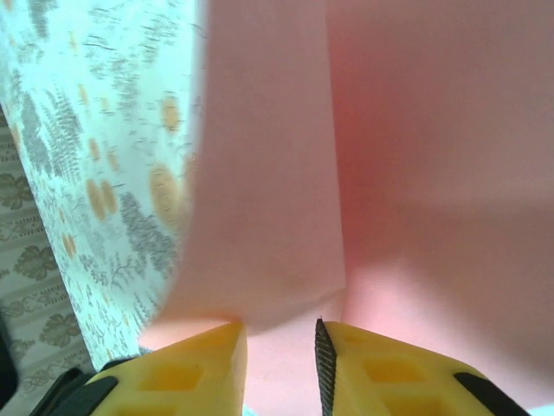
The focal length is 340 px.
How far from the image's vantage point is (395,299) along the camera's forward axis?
106 mm

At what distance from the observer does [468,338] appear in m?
0.092

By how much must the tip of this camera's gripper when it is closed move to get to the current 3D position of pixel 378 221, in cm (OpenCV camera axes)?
(2.9, -3.1, 0.9)

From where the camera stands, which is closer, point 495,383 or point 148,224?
point 495,383

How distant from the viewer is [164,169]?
0.636 feet

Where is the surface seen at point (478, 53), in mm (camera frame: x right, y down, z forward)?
(43, -34, 73)

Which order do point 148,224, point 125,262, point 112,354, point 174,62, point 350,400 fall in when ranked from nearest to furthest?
point 350,400 → point 174,62 → point 148,224 → point 125,262 → point 112,354

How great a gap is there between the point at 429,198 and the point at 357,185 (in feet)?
0.072

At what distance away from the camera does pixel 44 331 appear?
2.096 feet

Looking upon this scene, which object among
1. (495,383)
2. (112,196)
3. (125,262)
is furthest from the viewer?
(125,262)

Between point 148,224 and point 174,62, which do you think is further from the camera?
point 148,224

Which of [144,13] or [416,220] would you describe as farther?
[144,13]

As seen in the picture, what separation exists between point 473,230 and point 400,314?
0.037 m

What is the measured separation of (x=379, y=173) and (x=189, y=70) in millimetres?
101

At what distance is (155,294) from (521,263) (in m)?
0.246

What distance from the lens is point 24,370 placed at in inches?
24.26

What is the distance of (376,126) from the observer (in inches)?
3.71

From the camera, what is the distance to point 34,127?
1.356 feet

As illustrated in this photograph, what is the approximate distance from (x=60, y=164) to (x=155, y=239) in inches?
8.62

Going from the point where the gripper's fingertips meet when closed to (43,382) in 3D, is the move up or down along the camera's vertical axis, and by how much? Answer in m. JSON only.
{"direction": "down", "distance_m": 0.295}

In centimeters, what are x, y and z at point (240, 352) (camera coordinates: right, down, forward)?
(-0.9, 3.5, 8.1)

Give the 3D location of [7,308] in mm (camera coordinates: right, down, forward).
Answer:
(-493, 183, 606)

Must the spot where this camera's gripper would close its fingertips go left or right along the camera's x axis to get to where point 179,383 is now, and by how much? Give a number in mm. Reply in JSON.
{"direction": "left", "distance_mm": 21}

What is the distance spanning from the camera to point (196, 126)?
0.159 meters

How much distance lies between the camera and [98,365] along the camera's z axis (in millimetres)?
572

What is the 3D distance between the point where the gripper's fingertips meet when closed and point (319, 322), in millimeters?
12

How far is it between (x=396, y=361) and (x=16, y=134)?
63.9cm
